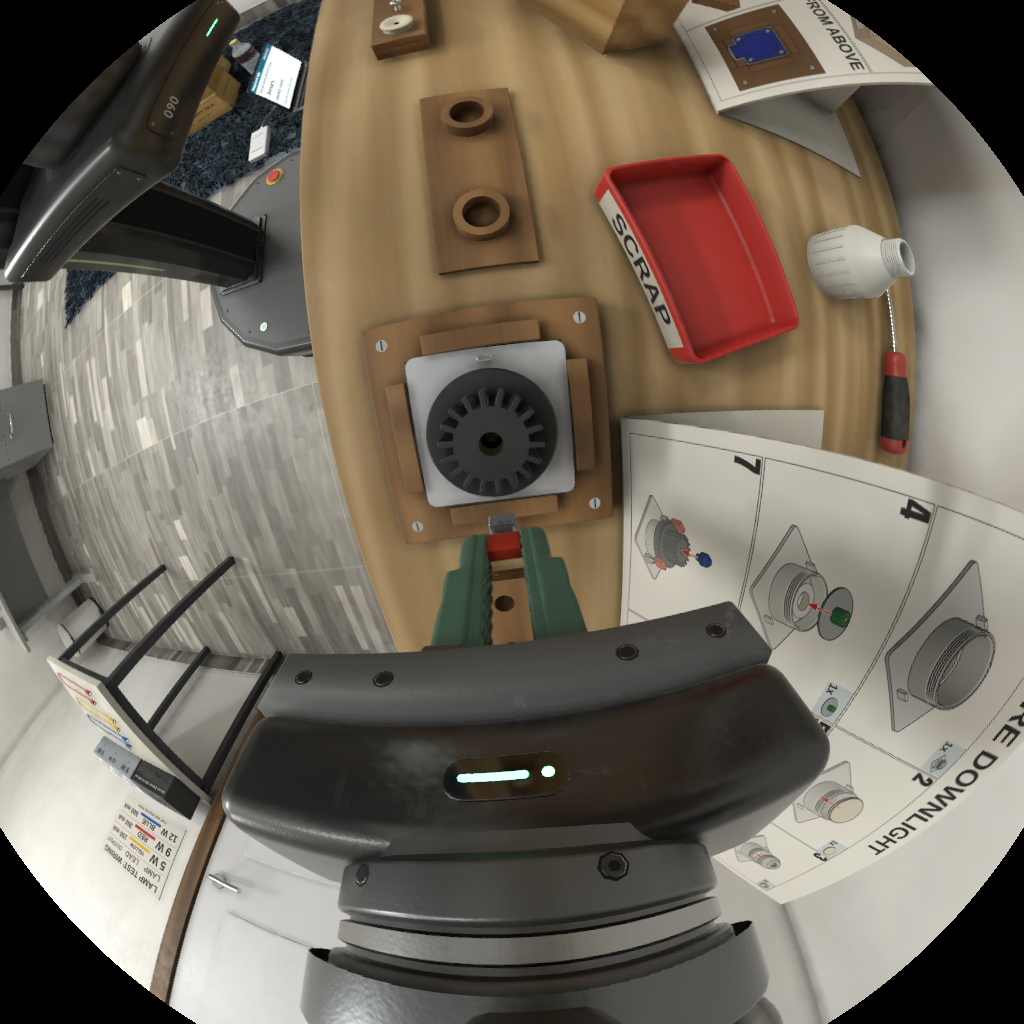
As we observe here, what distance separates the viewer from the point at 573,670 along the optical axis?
6.5cm

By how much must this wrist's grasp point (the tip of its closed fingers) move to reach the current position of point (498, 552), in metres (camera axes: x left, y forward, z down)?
(0.003, -0.014, -0.001)

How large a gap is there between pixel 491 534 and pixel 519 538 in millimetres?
14

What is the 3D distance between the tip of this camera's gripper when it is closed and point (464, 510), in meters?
0.059

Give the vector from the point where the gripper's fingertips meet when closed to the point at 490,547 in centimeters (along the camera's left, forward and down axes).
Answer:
(0.6, -1.2, -0.3)

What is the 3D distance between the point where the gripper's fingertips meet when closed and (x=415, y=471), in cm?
7.8

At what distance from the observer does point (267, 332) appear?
1.991ft

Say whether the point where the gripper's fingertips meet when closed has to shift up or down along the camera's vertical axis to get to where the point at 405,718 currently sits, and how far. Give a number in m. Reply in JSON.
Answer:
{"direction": "down", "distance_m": 0.020}

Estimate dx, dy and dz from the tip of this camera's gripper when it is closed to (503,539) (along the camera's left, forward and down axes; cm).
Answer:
(0.1, -0.7, -0.6)

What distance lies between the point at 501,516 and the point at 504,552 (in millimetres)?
33

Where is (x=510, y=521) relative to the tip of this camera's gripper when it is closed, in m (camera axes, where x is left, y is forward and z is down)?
(-0.002, 0.008, -0.013)

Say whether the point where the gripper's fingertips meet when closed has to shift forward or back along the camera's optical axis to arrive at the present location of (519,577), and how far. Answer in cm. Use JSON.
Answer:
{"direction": "forward", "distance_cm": 8.2}

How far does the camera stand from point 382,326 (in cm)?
17.7

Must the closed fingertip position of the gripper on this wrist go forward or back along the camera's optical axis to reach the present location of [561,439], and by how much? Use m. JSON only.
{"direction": "forward", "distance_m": 0.039}

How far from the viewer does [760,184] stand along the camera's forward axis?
147 mm

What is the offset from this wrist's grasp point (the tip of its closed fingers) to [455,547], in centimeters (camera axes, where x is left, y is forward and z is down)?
(3.6, 8.6, 0.7)

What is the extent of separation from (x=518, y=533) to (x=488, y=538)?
0.013 meters

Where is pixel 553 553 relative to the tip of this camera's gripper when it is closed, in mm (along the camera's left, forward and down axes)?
(-32, 91, 12)

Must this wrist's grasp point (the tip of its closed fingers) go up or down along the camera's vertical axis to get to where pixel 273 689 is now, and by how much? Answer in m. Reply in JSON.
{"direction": "down", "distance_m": 0.023}

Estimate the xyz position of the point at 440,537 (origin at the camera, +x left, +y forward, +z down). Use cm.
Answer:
(4.5, 22.7, 1.6)
